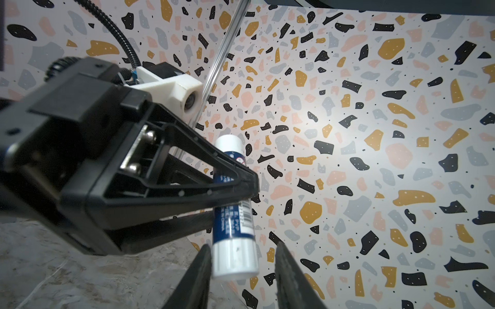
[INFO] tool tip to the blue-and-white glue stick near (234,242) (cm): 1
